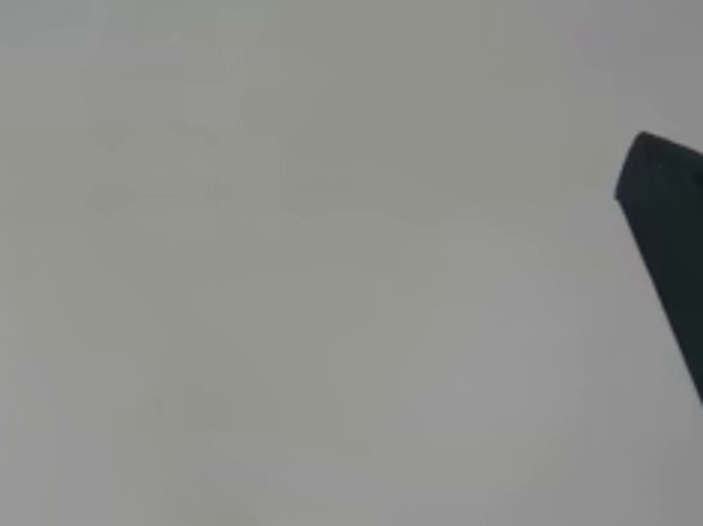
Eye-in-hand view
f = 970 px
Operator: Could you check which is nearer to the camera, point (566, 28) or point (270, 416)? Answer in JSON.
Robot: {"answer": "point (270, 416)"}
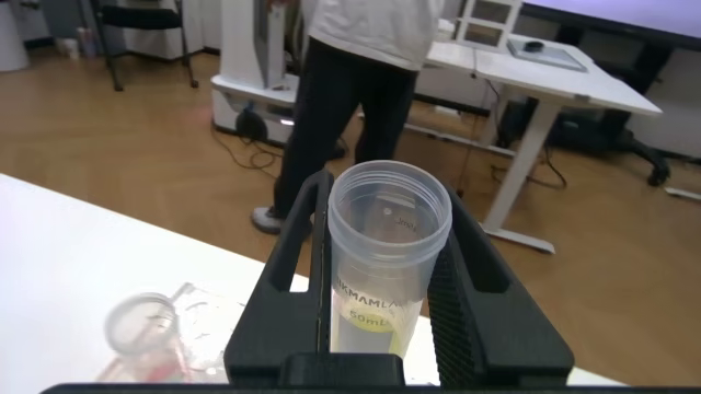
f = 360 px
Operator: Could you check which is nearer to the camera, point (192, 193) or point (360, 126)? Answer in JSON.
Robot: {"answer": "point (192, 193)"}
